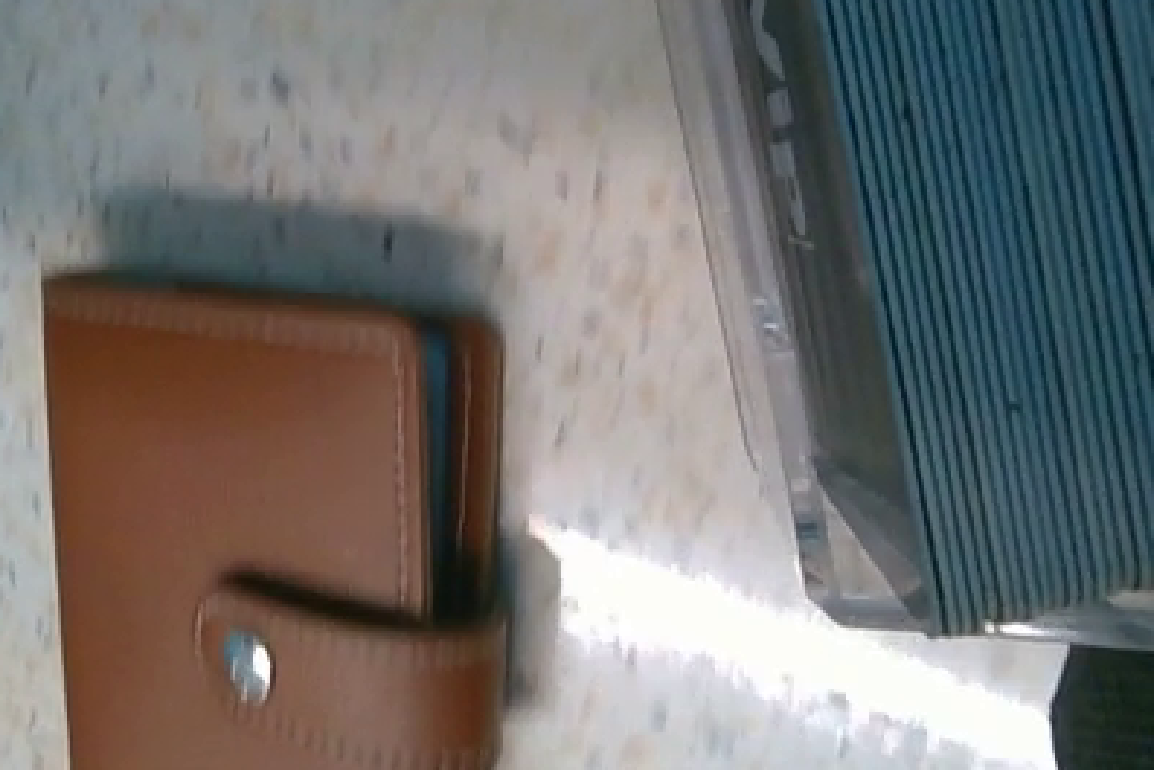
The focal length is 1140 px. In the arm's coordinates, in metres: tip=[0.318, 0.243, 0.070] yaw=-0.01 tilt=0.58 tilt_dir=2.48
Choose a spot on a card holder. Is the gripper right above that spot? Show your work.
Card holder: at (283, 646)
Spot straight below the gripper: (725, 473)
Gap right in the image ≈ -0.057 m
Gap up in the image ≈ -0.028 m
Image right, in the arm's axes = (cos(yaw), sin(yaw)) = (cos(-0.01), sin(-0.01)) = (1.000, -0.010)
Image up, in the arm's axes = (-sin(yaw), cos(yaw)) = (0.010, 1.000)
Move = gap right * image right + gap up * image up = -0.057 * (1.000, -0.010) + (-0.028) * (0.010, 1.000) = (-0.057, -0.027) m
New position = tip + move = (0.318, 0.243) + (-0.057, -0.027) = (0.261, 0.216) m
Length of the move = sqrt((-0.057)^2 + (-0.027)^2) = 0.063 m
Lined up (within 0.02 m)? 0.063 >= 0.02, so no
